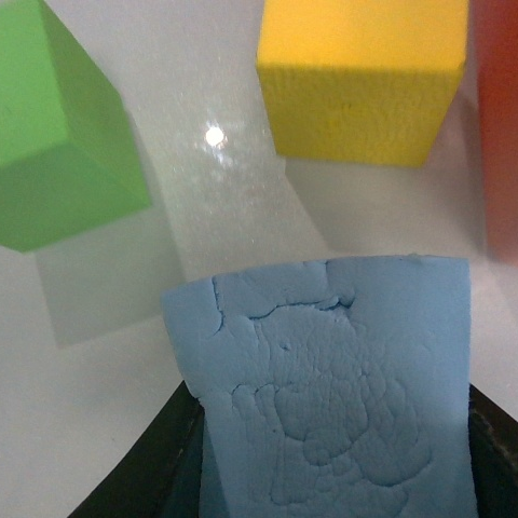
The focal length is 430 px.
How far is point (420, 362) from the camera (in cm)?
7.5
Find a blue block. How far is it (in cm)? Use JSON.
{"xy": [328, 400], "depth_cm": 7.7}
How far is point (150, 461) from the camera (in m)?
0.07
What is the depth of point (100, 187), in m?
0.16
